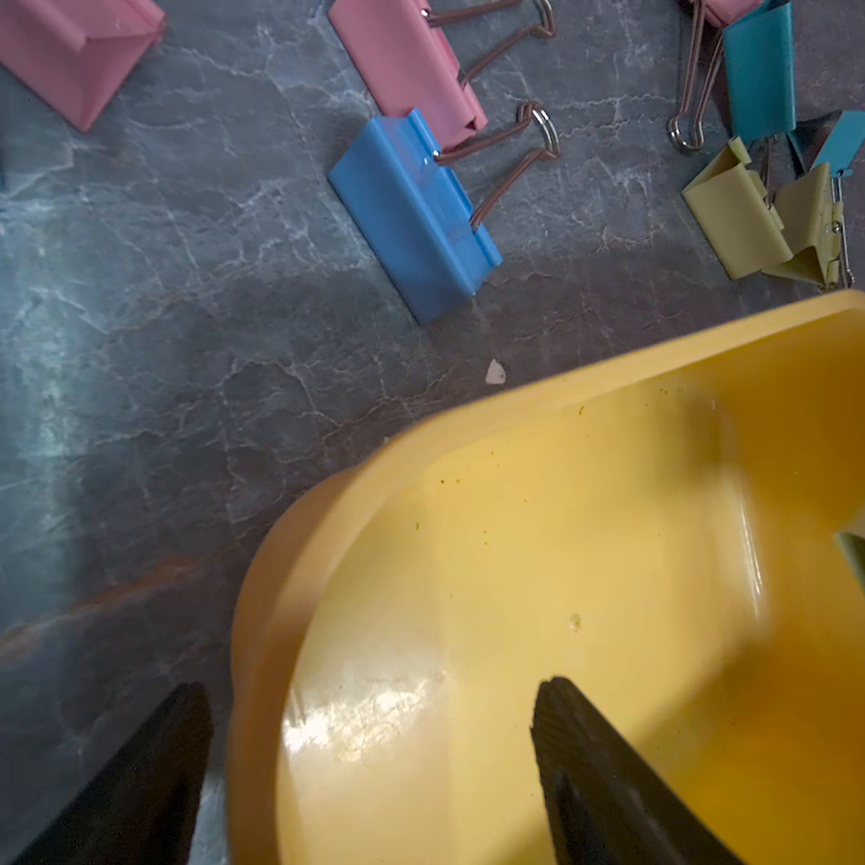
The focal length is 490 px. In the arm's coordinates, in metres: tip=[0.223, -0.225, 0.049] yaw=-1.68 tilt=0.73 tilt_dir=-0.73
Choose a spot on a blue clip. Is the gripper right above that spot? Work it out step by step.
Blue clip: pixel (413, 211)
Spot straight below the gripper: (307, 646)
Error right in the picture ≈ 0.021 m
Error up in the picture ≈ 0.108 m
Picture right, in the arm's axes = (cos(yaw), sin(yaw)) = (cos(-1.68), sin(-1.68)) = (-0.109, -0.994)
Picture up, in the arm's axes = (-sin(yaw), cos(yaw)) = (0.994, -0.109)
Move = error right × picture right + error up × picture up = 0.021 × (-0.109, -0.994) + 0.108 × (0.994, -0.109) = (0.105, -0.033) m
New position = tip + move = (0.223, -0.225) + (0.105, -0.033) = (0.328, -0.258) m
Distance to move = √(0.105² + (-0.033)²) = 0.110 m
Lined up (within 0.02 m)? 0.110 ≥ 0.02, so no
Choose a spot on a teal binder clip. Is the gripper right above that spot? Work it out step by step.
Teal binder clip: pixel (760, 49)
Spot straight below the gripper: (307, 646)
Error right in the picture ≈ 0.217 m
Error up in the picture ≈ 0.231 m
Picture right, in the arm's axes = (cos(yaw), sin(yaw)) = (cos(-1.68), sin(-1.68)) = (-0.109, -0.994)
Picture up, in the arm's axes = (-sin(yaw), cos(yaw)) = (0.994, -0.109)
Move = error right × picture right + error up × picture up = 0.217 × (-0.109, -0.994) + 0.231 × (0.994, -0.109) = (0.206, -0.241) m
New position = tip + move = (0.223, -0.225) + (0.206, -0.241) = (0.429, -0.466) m
Distance to move = √(0.206² + (-0.241)²) = 0.317 m
Lined up (within 0.02 m)? 0.317 ≥ 0.02, so no
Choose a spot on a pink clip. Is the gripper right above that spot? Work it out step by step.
Pink clip: pixel (72, 46)
Spot straight below the gripper: (307, 646)
Error right in the picture ≈ -0.058 m
Error up in the picture ≈ 0.121 m
Picture right, in the arm's axes = (cos(yaw), sin(yaw)) = (cos(-1.68), sin(-1.68)) = (-0.109, -0.994)
Picture up, in the arm's axes = (-sin(yaw), cos(yaw)) = (0.994, -0.109)
Move = error right × picture right + error up × picture up = -0.058 × (-0.109, -0.994) + 0.121 × (0.994, -0.109) = (0.127, 0.044) m
New position = tip + move = (0.223, -0.225) + (0.127, 0.044) = (0.350, -0.181) m
Distance to move = √(0.127² + 0.044²) = 0.134 m
Lined up (within 0.02 m)? 0.134 ≥ 0.02, so no
